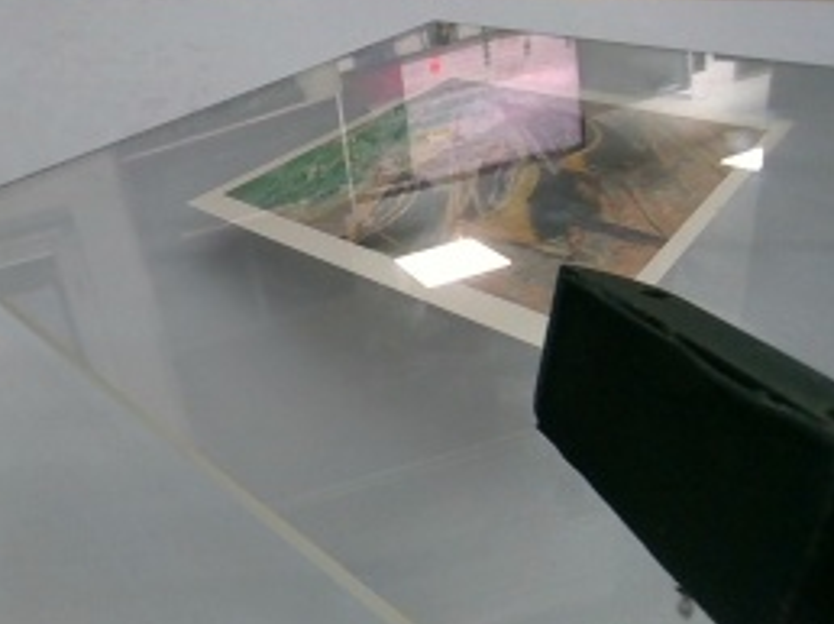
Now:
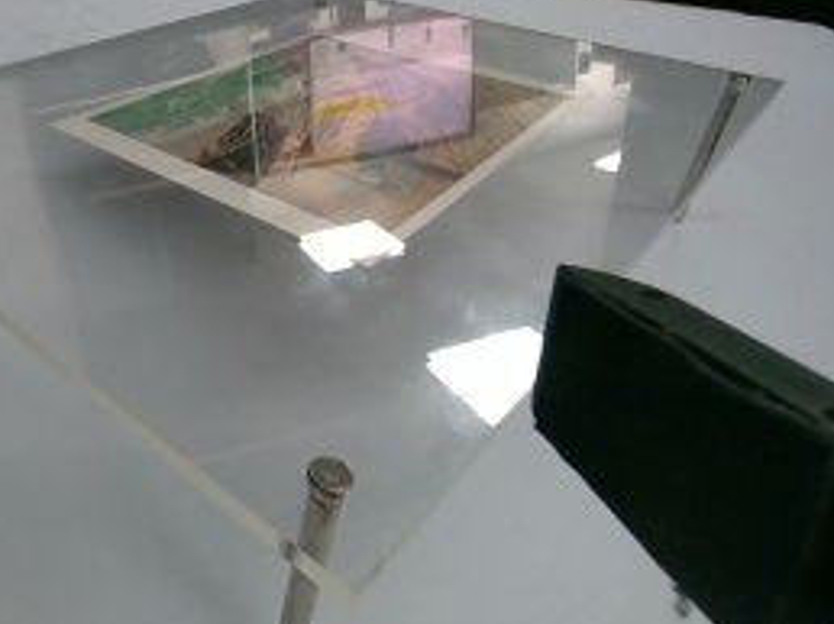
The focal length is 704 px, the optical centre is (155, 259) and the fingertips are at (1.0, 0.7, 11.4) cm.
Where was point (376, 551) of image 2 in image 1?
out of view
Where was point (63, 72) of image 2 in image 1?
[187, 139]
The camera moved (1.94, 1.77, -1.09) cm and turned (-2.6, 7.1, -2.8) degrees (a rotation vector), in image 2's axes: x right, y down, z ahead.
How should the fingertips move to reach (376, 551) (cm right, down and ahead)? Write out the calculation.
Match in image 1: out of view, so can't triangulate
Depth by eye ≈ 12.4 cm
Right of the camera = (x - centre x) * depth / focal length = (376 - 155) * 12.4 / 704 = 3.9 cm
Down from the camera = (y - centre y) * depth / focal length = (551 - 259) * 12.4 / 704 = 5.1 cm
Offset = (right, down, depth) - fingertips = (3.9, 5.1, 12.4) - (1.0, 0.7, 11.4) = (2.9, 4.4, 1.0) cm
Would closing now pinch that exact spot? no
